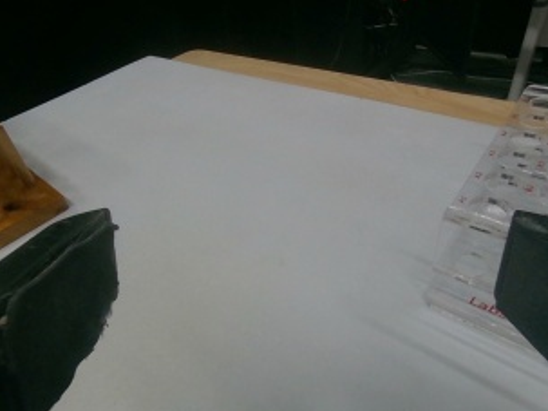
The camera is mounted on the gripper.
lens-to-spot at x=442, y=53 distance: 172.3 cm
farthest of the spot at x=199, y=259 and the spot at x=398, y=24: the spot at x=398, y=24
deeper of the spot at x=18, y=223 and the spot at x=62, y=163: the spot at x=62, y=163
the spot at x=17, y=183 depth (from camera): 36.1 cm
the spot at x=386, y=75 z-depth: 188.6 cm
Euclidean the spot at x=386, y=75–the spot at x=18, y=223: 184.9 cm
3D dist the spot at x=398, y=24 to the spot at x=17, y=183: 187.9 cm
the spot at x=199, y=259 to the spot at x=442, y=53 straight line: 178.6 cm
